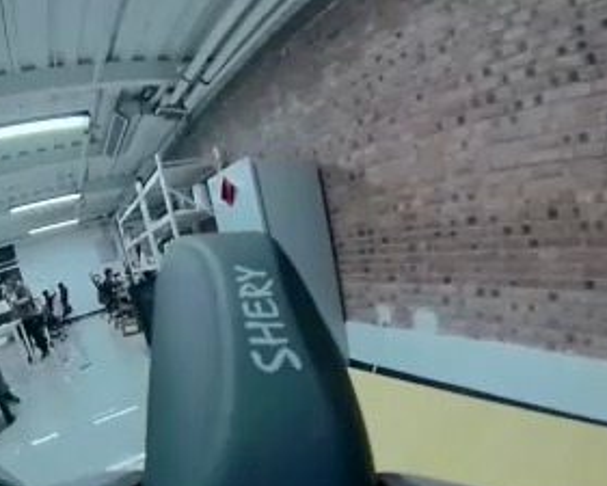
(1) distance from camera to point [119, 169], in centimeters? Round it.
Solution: 436cm from the camera.
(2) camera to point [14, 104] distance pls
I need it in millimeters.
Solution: It's about 2254mm away.
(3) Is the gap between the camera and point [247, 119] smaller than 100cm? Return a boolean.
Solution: False
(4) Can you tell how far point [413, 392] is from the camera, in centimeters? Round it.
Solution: Roughly 56cm from the viewpoint.
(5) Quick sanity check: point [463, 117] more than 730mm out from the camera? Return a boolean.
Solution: True
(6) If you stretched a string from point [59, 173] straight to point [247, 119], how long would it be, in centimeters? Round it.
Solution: Estimated: 316cm.
